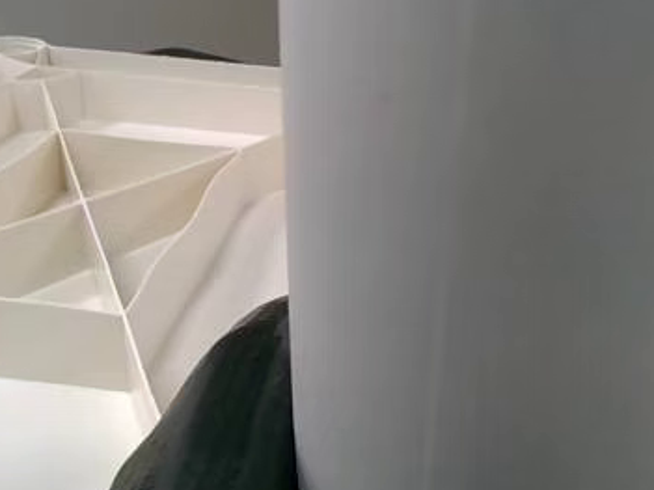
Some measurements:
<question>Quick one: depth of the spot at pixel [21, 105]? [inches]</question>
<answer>approximately 18 in</answer>
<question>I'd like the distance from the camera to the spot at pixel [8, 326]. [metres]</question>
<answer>approximately 0.26 m</answer>
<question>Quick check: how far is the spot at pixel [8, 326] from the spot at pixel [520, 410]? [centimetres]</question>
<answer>approximately 24 cm</answer>
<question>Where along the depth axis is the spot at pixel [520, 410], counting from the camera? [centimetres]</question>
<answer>approximately 5 cm</answer>
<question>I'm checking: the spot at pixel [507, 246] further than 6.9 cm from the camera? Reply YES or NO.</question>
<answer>NO</answer>
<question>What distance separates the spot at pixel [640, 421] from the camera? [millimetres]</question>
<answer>approximately 55 mm</answer>
